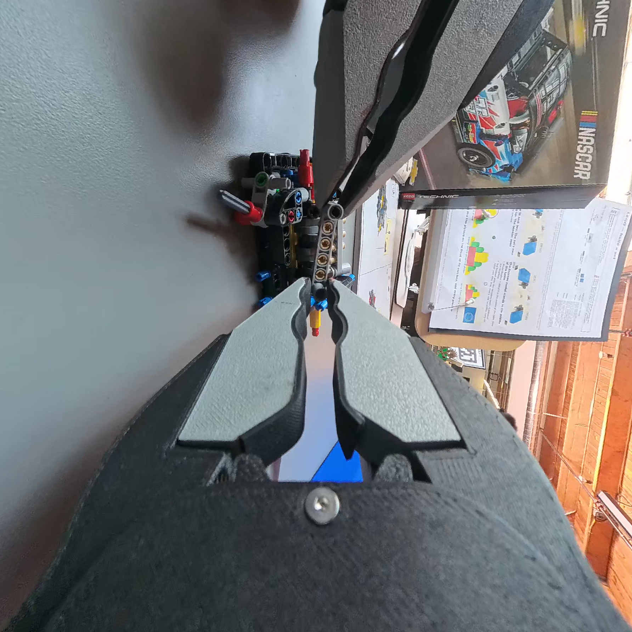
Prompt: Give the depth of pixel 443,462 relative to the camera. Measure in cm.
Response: Estimated at 6.1 centimeters.

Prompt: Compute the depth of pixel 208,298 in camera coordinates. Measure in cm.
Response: Pixel 208,298 sits about 13.3 centimeters away.

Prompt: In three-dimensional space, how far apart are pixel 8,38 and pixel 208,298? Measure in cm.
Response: Just about 9.0 centimeters.

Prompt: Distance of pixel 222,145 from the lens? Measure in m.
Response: About 0.126 meters from the camera.

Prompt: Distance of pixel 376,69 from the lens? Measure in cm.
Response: About 9.9 centimeters from the camera.

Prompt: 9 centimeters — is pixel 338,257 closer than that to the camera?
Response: no

